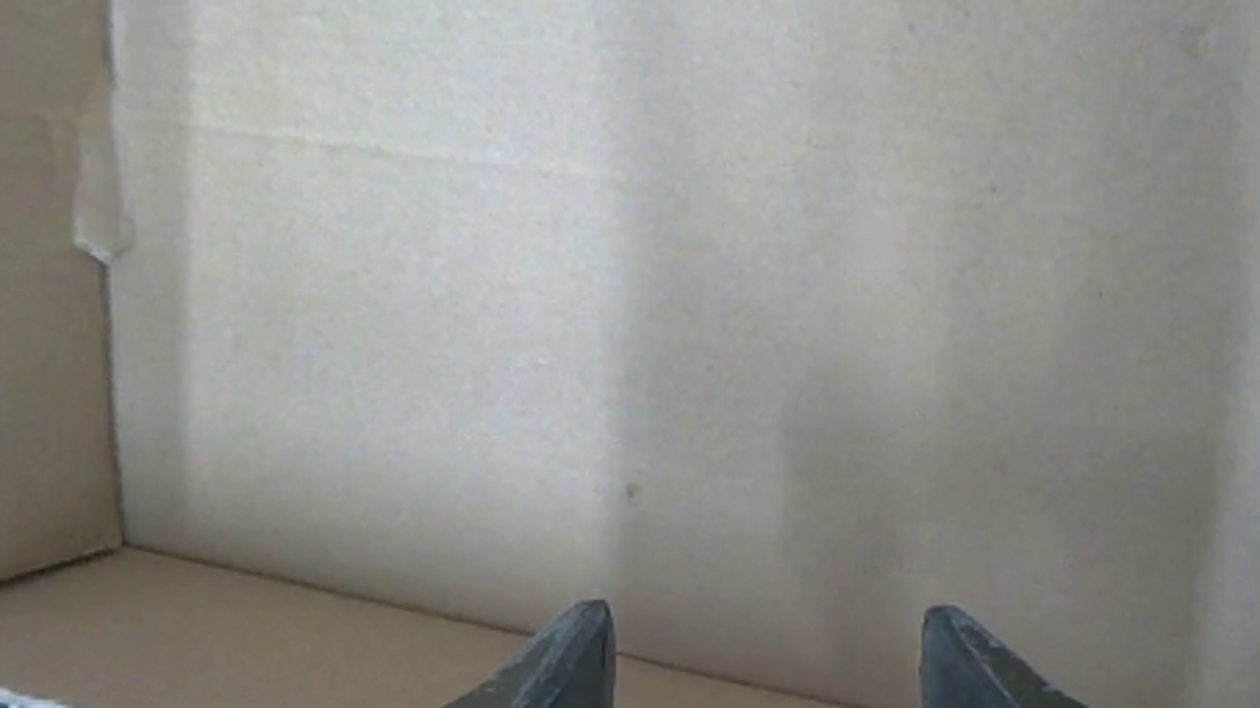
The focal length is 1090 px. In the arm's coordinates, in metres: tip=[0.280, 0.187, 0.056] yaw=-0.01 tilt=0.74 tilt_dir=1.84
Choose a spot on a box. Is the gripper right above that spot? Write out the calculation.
Box: pixel (437, 229)
Going straight down, the gripper lands at: (828, 559)
Offset right in the image ≈ -0.071 m
Offset up in the image ≈ 0.058 m
Image right, in the arm's axes = (cos(yaw), sin(yaw)) = (cos(-0.01), sin(-0.01)) = (1.000, -0.010)
Image up, in the arm's axes = (-sin(yaw), cos(yaw)) = (0.010, 1.000)
Move = offset right * image right + offset up * image up = -0.071 * (1.000, -0.010) + 0.058 * (0.010, 1.000) = (-0.070, 0.059) m
Goal = tip + move = (0.280, 0.187) + (-0.070, 0.059) = (0.210, 0.246) m
Distance to move = sqrt((-0.070)^2 + 0.059^2) = 0.092 m
Lined up (within 0.02 m)? 0.092 >= 0.02, so no
